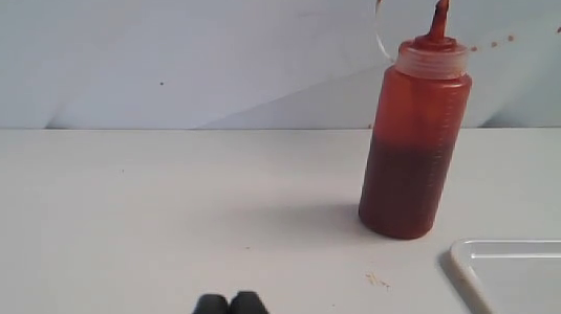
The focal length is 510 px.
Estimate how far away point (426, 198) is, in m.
0.463
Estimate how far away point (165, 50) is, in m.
0.618
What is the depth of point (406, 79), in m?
0.416
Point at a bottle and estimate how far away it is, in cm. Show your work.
Position in the image: (427, 85)
Endpoints: (379, 106), (460, 128)
Size in pixels = √((460 - 379)² + (128 - 106)²) = 84 px
True size ≈ 6.9 cm
Depth = focal length · true size / size in pixels = 510 · 6.9 / 84 = 41.9 cm
